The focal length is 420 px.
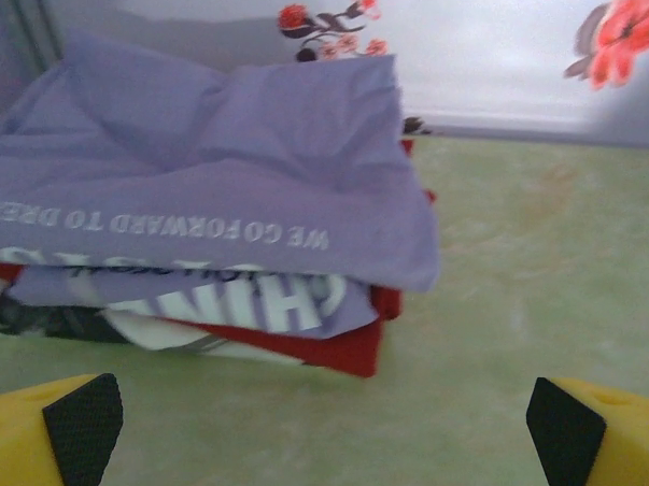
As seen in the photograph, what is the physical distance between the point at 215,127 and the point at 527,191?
298mm

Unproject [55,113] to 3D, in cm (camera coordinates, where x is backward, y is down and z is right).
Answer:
(-25.8, -8.1, -16.8)

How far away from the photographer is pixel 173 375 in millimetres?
250

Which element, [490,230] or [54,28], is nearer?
[490,230]

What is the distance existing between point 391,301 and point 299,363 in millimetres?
67

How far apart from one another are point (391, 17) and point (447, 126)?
0.468ft

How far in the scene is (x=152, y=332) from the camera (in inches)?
9.65

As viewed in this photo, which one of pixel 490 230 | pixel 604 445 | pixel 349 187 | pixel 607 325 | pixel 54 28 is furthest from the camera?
pixel 54 28

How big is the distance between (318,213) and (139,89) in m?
0.162

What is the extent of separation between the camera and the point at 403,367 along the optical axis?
26.2cm

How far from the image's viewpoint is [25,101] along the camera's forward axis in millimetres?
266

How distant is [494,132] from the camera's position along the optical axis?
502mm

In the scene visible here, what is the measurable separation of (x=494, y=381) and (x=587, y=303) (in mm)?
107

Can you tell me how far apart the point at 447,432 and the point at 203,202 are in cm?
18.1

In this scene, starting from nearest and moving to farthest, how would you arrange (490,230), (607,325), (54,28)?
1. (607,325)
2. (490,230)
3. (54,28)

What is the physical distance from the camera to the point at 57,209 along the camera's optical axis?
20.2cm

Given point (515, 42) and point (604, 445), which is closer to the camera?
point (604, 445)

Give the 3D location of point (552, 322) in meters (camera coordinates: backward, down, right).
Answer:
(-0.293, 0.055, 0.158)

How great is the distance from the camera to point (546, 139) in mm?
513

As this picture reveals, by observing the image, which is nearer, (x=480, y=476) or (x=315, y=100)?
(x=480, y=476)

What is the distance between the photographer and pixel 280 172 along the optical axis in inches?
10.21

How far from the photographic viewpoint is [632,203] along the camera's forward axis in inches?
15.79

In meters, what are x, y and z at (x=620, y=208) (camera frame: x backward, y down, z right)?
(-0.394, -0.033, 0.276)
